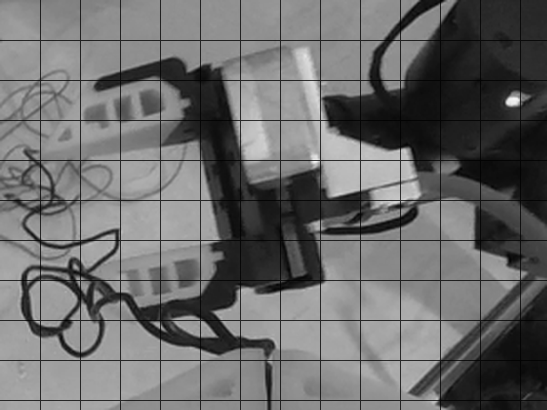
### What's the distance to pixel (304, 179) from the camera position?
About 23.4 cm.

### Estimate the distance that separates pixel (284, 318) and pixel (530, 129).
~27.2 cm

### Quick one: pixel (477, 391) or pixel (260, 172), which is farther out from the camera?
Pixel (477, 391), by depth.

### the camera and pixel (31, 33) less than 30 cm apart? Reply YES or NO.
NO.

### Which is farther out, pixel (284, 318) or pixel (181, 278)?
That's pixel (284, 318).

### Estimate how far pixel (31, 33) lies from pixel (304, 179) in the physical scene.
Around 34.3 cm.

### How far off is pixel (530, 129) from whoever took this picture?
The camera is 28.2 cm from pixel (530, 129).

